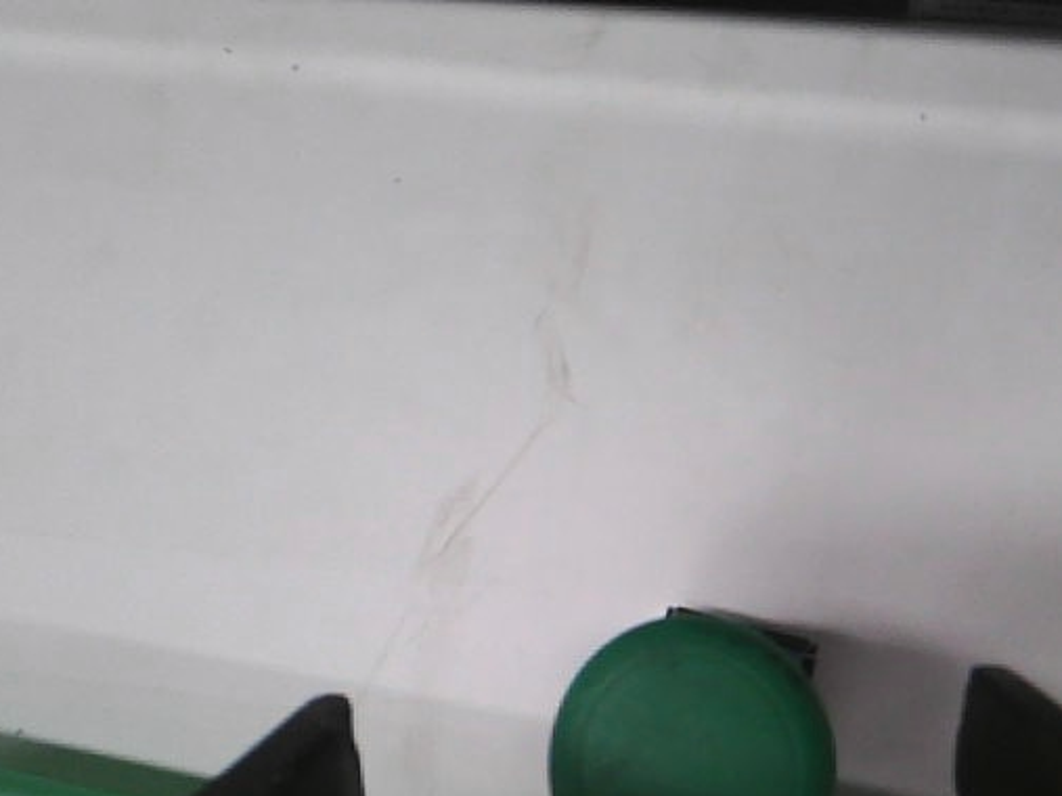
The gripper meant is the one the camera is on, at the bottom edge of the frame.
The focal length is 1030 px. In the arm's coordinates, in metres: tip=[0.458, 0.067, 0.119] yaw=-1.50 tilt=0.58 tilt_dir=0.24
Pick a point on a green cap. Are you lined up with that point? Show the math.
Green cap: pixel (690, 759)
Where the gripper would land: (693, 751)
Error right in the picture ≈ 0.000 m
Error up in the picture ≈ -0.001 m
Picture right, in the arm's axes = (cos(yaw), sin(yaw)) = (cos(-1.50), sin(-1.50)) = (0.071, -0.997)
Picture up, in the arm's axes = (-sin(yaw), cos(yaw)) = (0.997, 0.071)
Move = error right × picture right + error up × picture up = 0.000 × (0.071, -0.997) + (-0.001) × (0.997, 0.071) = (-0.001, 0.000) m
Goal = tip + move = (0.458, 0.067) + (-0.001, 0.000) = (0.457, 0.067) m
Length of the move = √((-0.001)² + 0.000²) = 0.001 m
Lined up (within 0.02 m)? 0.001 < 0.02, so yes
